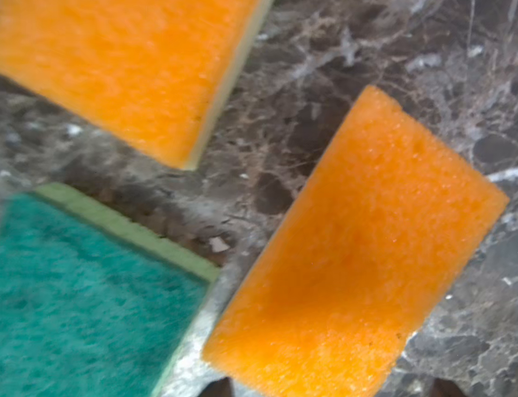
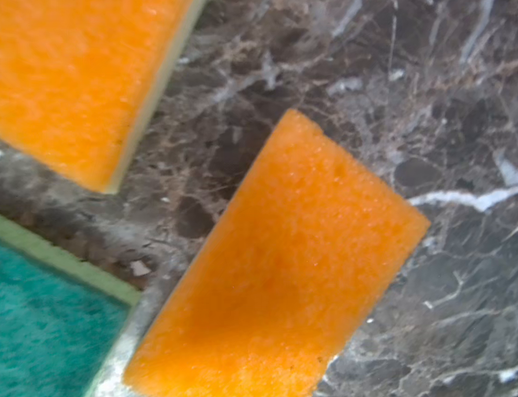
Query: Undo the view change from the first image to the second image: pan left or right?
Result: left
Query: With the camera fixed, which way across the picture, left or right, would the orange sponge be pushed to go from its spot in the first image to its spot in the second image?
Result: left
